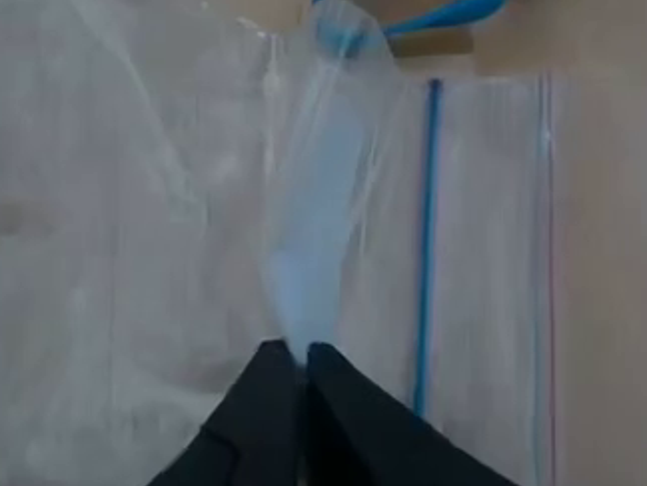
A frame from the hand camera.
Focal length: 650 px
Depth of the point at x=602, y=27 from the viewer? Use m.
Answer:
~0.14 metres
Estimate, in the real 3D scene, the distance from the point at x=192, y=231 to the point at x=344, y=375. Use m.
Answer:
~0.04 metres
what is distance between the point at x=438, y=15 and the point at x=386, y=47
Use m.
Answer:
~0.01 metres
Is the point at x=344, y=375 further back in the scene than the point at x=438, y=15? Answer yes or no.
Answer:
no
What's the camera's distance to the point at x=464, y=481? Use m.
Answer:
~0.06 metres
